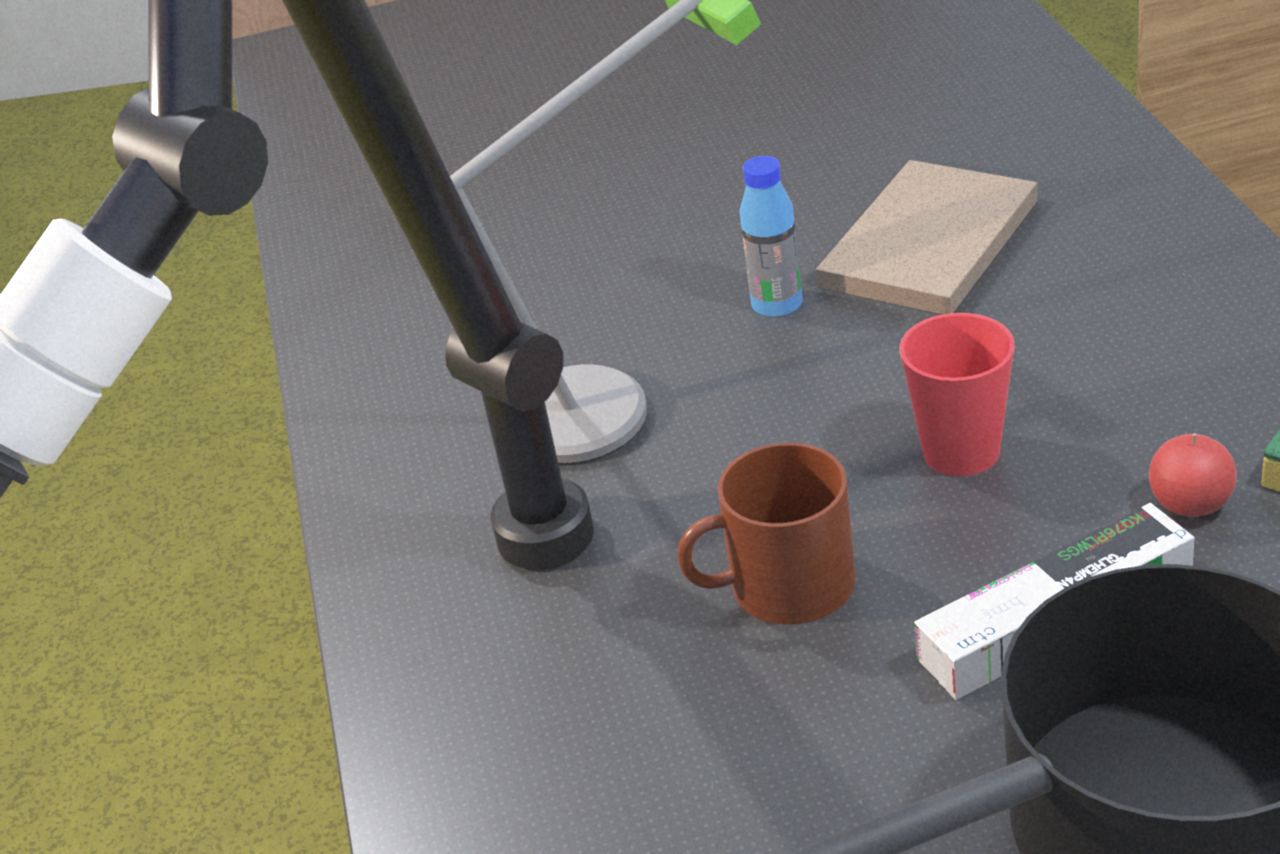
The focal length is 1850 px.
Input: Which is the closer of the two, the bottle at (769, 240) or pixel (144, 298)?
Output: pixel (144, 298)
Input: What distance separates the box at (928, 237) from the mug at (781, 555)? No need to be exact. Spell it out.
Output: forty-seven centimetres
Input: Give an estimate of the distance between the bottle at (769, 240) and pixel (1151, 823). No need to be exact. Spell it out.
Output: sixty-nine centimetres
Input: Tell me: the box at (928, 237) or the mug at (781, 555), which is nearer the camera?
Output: the mug
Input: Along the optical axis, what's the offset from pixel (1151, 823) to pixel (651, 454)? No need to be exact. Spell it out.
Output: forty-eight centimetres
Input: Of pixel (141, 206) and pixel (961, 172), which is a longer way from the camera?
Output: pixel (961, 172)
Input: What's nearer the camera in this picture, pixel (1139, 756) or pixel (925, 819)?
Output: pixel (925, 819)
